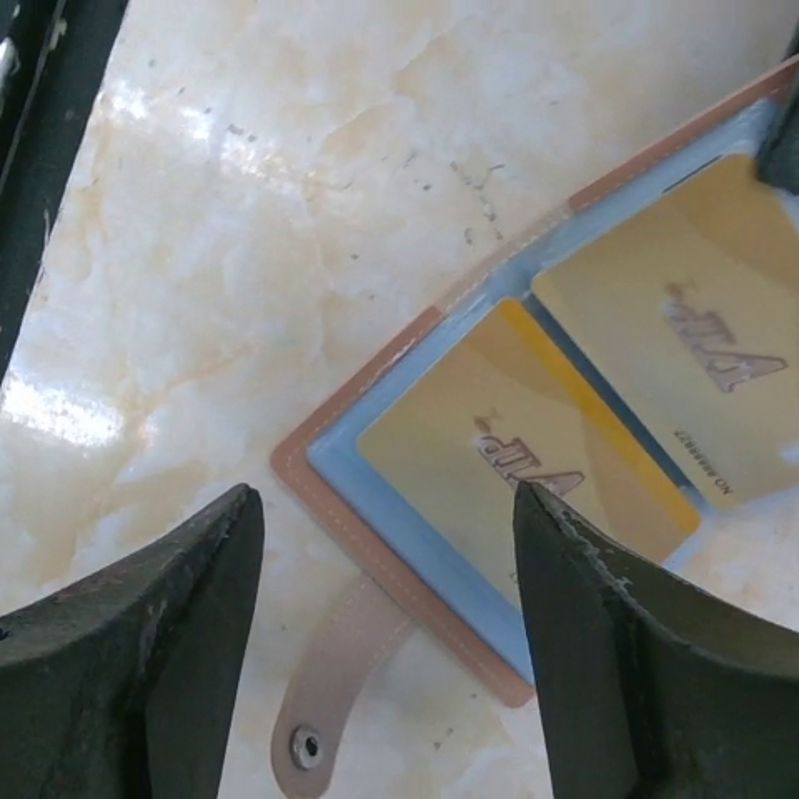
Q: To start with the rightmost of the two items in the image, which should the arm pick up, the yellow-orange credit card at (501, 420) or the yellow card at (703, 312)?
A: the yellow card
Q: After rotating the image a quarter turn to the right, would the yellow card at (703, 312) sit below or above the yellow-orange credit card at (501, 420)?
A: below
Q: Does moving the card holder at (536, 383) to the image centre require decreasing its x-coordinate?
A: yes
Q: If this photo were printed as a transparency, would the card holder at (536, 383) appear on the right or left when viewed face-down?
A: left
